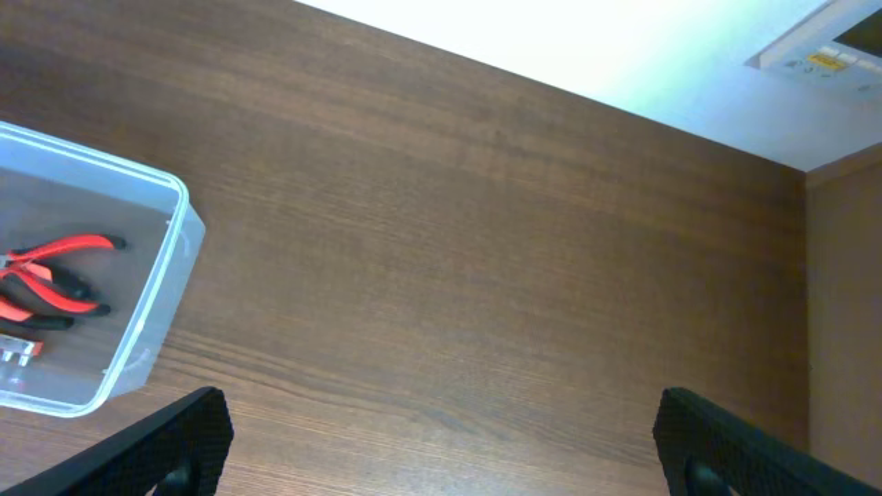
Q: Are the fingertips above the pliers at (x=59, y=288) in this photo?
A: No.
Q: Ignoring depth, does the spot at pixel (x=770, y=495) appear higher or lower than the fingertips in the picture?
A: In the picture, the spot at pixel (x=770, y=495) appears lower than the fingertips.
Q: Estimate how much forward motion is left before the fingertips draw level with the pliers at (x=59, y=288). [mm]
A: About 258 millimeters along the axis.
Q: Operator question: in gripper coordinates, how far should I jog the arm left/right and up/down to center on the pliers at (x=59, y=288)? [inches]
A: You'd move 12.9 inches to the left and 4.7 inches down.
